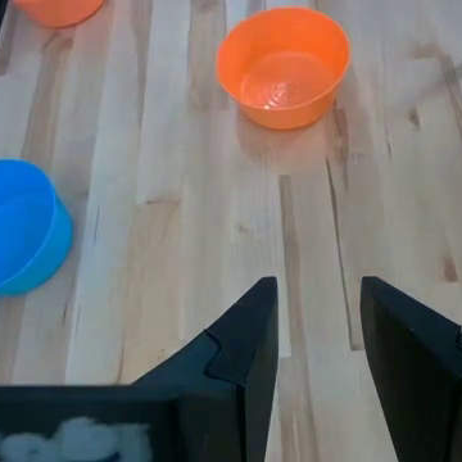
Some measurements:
**Answer left or right: which side of the orange bowl at pixel (284, 53) is the hand on in the photo? Return JSON.**
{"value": "right"}

**which vertical way in the frame should the gripper move to stay clear of the orange bowl at pixel (284, 53)? Return JSON.**
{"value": "down"}

**i'm wondering: would 20 cm forward leave the fingertips short of the orange bowl at pixel (284, 53)? Return JSON.**
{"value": true}

